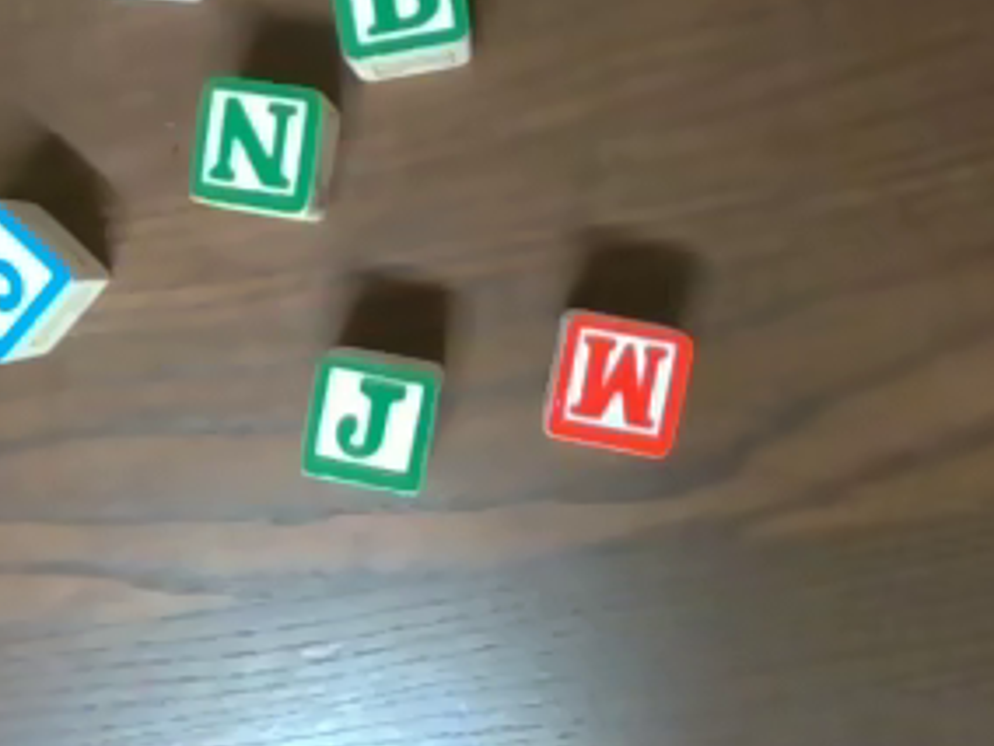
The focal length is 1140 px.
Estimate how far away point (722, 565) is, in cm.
30.3
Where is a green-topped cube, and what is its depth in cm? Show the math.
Location: (264, 152)
Edge pixels: (198, 139), (333, 158)
Span in the image = sqrt((333 - 198)^2 + (158 - 139)^2) = 136 px
Physical span ≈ 3.3 cm
Distance = focal length * physical span / span in the image = 1140 * 3.3 / 136 = 27.7 cm
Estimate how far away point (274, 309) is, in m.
0.305
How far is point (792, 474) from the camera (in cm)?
29.8
